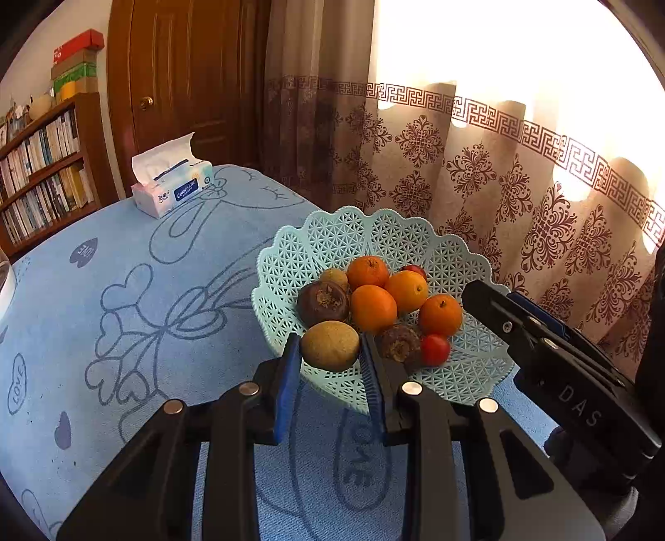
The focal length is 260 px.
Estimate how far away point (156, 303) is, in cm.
21.4
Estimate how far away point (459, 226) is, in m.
0.538
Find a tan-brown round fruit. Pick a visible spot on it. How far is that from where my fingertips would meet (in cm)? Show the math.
Where the fingertips would meet: at (329, 341), depth ≈ 13.1 cm
Tan-brown round fruit: at (330, 345), depth ≈ 11.0 cm
Forward = object depth - fingertip depth = 11.0 - 13.1 = -2.1 cm
Right of the fingertips ≈ 0.0 cm
Down from the fingertips ≈ -0.3 cm
Distance = sqrt(forward^2 + right^2 + down^2) = sqrt((-2.1)^2 + 0.0^2 + (-0.3)^2) = 2.1 cm
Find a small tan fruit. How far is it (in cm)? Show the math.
Position in the image: (333, 276)
Opposite edges: (323, 271), (348, 283)
Size in pixels = sqrt((348 - 323)^2 + (283 - 271)^2) = 28 px
Real size ≈ 2.4 cm
Distance = focal length * real size / size in pixels = 260 * 2.4 / 28 = 22.3 cm
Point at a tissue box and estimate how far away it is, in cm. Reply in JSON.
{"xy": [174, 183], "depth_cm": 32.8}
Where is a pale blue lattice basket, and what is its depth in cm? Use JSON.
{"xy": [332, 241], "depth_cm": 25.9}
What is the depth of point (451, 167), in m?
0.431
